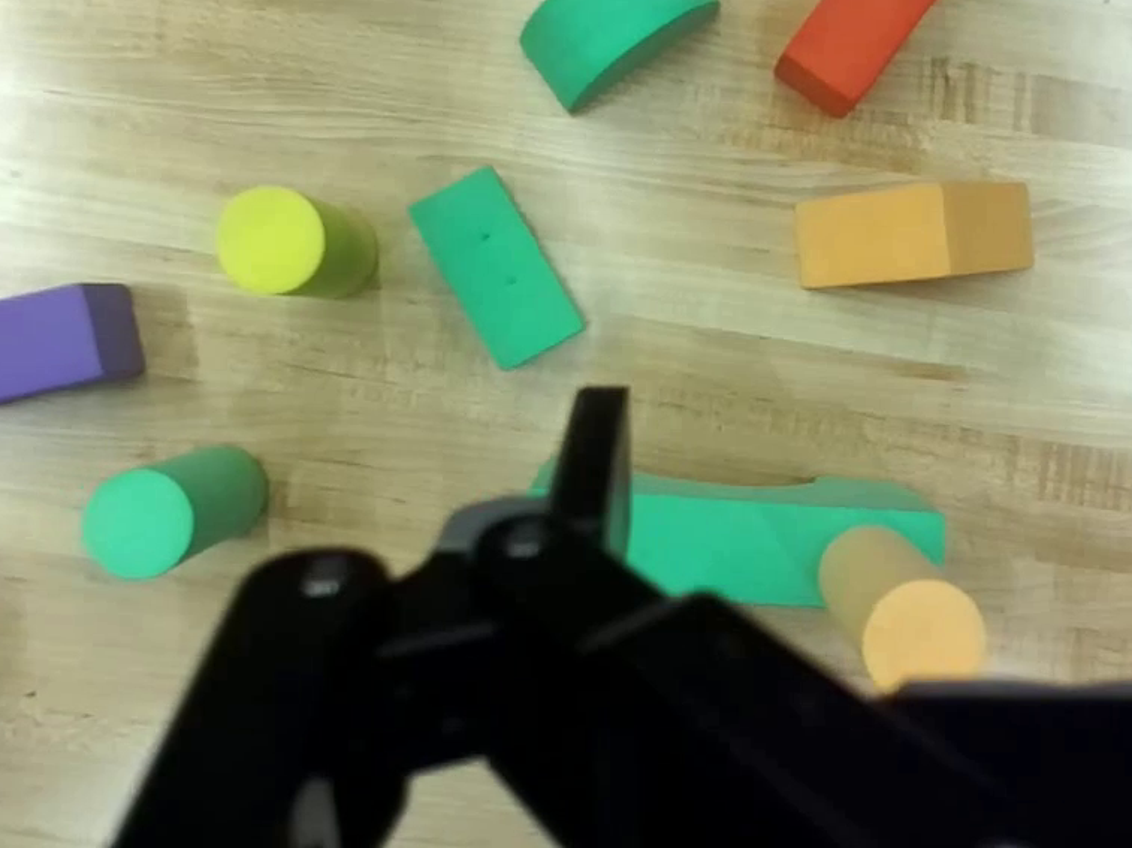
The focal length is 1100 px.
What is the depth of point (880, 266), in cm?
44.4
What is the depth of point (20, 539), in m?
0.450
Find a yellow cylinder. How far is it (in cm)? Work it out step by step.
Location: (289, 243)
Edge pixels: (294, 295), (299, 193)
Size in pixels = √((299 − 294)² + (295 − 193)²) = 102 px
Real size ≈ 3.6 cm
Depth = focal length × real size / size in pixels = 1100 × 3.6 / 102 = 38.8 cm
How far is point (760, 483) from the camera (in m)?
0.471
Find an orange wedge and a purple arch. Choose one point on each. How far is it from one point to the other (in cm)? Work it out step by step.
Orange wedge: at (909, 235), depth ≈ 43.3 cm
Purple arch: at (3, 350), depth ≈ 41.3 cm
Offset across the image ≈ 34.7 cm
Depth offset = 43.3 − 41.3 = 2.0 cm
Straight-line distance = √(offset across the image² + depth offset²) = √(34.7² + 2.0²) = 34.8 cm
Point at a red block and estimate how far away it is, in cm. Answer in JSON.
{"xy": [871, 12], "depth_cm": 43.2}
